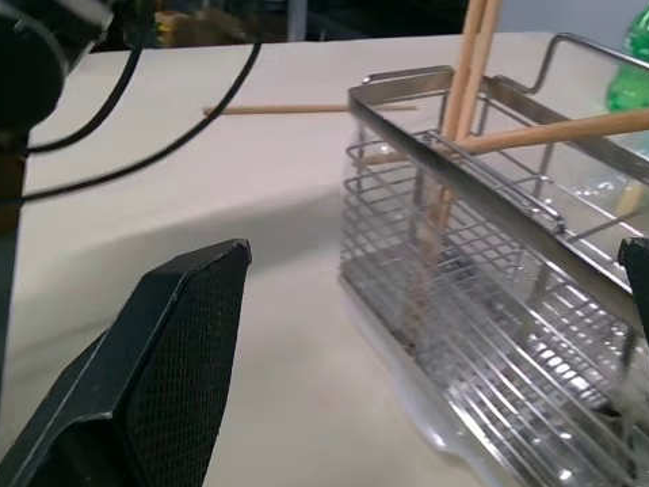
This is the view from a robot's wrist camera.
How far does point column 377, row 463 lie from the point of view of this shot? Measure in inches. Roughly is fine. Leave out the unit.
10

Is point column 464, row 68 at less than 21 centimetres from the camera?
No

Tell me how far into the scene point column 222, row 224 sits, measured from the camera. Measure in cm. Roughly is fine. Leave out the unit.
41

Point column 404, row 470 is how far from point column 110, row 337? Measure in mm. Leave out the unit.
224

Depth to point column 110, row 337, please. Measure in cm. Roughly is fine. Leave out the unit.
7

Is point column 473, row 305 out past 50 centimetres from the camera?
No

